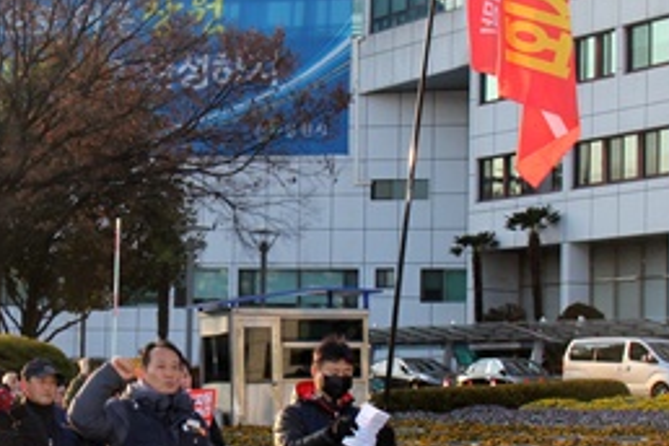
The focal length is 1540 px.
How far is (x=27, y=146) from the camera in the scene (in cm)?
3045

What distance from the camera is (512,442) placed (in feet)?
70.1

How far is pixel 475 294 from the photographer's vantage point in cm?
6362

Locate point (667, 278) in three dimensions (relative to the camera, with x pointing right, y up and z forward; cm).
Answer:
(1184, -199, 5573)

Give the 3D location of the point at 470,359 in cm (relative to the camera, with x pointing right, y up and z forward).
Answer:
(543, -545, 6205)

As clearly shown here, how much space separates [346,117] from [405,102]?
298cm

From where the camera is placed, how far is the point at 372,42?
68263 mm

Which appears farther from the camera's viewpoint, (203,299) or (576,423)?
(203,299)

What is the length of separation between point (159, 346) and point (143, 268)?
39.4m

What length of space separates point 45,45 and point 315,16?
1620 inches

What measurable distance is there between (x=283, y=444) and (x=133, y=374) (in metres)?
1.03

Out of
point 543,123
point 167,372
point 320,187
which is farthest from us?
point 320,187

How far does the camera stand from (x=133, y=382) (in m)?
7.78

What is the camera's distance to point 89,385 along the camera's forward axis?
761 cm

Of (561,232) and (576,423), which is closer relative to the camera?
(576,423)

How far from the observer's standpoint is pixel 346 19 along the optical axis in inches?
2777

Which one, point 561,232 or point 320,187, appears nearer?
point 561,232

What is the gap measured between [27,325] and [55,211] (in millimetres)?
8722

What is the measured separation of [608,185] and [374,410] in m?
50.6

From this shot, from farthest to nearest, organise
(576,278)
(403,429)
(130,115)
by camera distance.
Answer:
(576,278) → (130,115) → (403,429)

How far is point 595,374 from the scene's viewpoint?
1657 inches

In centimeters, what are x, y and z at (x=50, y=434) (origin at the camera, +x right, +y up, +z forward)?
(-168, -125, 903)

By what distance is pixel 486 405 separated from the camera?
110ft
